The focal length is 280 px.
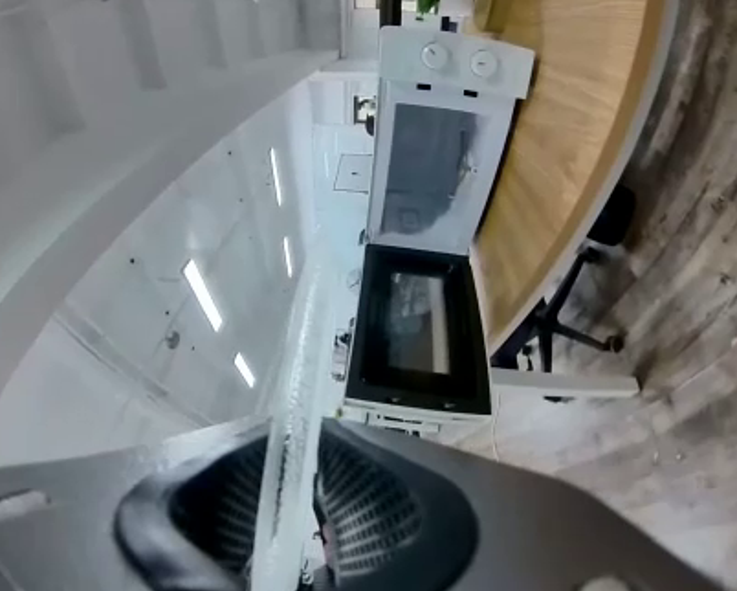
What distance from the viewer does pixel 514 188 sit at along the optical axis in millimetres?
442

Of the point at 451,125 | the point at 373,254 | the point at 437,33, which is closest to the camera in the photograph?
the point at 437,33

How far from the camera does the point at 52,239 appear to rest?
0.585m

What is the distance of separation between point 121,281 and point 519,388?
314.4 cm

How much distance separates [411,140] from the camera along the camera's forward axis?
1.478ft

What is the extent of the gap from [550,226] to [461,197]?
8.43 inches

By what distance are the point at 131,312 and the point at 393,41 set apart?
3171mm

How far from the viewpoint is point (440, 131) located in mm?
435

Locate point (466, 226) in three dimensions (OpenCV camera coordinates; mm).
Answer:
(205, -138, 563)

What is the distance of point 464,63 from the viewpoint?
1.066 ft

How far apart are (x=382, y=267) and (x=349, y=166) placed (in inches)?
189.38

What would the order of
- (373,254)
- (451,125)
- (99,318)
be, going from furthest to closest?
1. (99,318)
2. (373,254)
3. (451,125)

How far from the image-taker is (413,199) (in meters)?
0.534

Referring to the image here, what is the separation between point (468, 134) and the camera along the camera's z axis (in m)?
0.435

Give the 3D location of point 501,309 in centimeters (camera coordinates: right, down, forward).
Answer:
(22.6, 2.4, 46.5)

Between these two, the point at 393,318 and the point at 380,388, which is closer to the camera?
the point at 380,388

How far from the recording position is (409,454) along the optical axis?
0.078 metres

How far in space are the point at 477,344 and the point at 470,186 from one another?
0.940 feet

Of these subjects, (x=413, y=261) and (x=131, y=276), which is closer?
(x=413, y=261)

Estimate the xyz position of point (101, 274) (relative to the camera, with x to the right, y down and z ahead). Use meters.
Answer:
(-2.422, -0.164, 1.789)

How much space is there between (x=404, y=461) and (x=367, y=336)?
38.6cm

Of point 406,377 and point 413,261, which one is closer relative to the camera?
point 406,377

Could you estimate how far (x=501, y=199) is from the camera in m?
0.486
